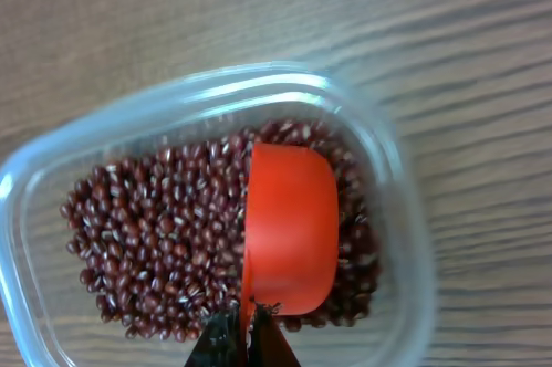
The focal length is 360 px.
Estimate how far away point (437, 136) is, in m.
0.166
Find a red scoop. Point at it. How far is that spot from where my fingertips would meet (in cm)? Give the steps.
Where the fingertips would meet: at (250, 329), depth ~ 9.5 cm
Red scoop: at (288, 226), depth ~ 11.4 cm
Ahead = object depth - fingertip depth = 11.4 - 9.5 = 1.9 cm
Right of the fingertips ~ 1.2 cm
Down from the fingertips ~ -2.6 cm
Straight-line distance = sqrt(ahead**2 + right**2 + down**2) = sqrt(1.9**2 + 1.2**2 + (-2.6)**2) = 3.4 cm
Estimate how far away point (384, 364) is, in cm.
18.5
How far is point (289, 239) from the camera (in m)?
0.114
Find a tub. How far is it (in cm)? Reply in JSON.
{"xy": [23, 188], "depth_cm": 22.1}
